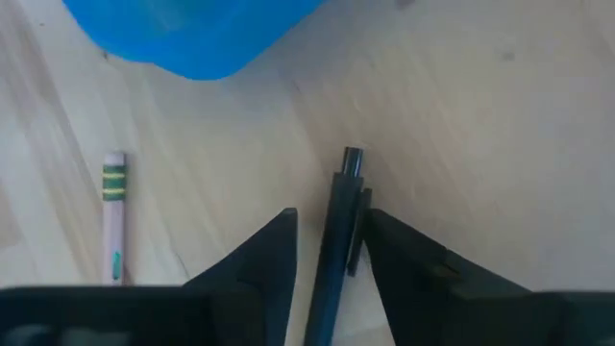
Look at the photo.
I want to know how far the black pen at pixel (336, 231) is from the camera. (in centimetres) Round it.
10 cm.

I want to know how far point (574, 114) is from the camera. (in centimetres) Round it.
8 cm.

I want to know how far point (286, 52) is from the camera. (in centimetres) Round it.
10 cm.

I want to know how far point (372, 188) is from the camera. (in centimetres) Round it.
10 cm.

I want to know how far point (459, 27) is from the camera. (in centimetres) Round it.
9 cm.

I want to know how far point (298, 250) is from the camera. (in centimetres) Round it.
10 cm.

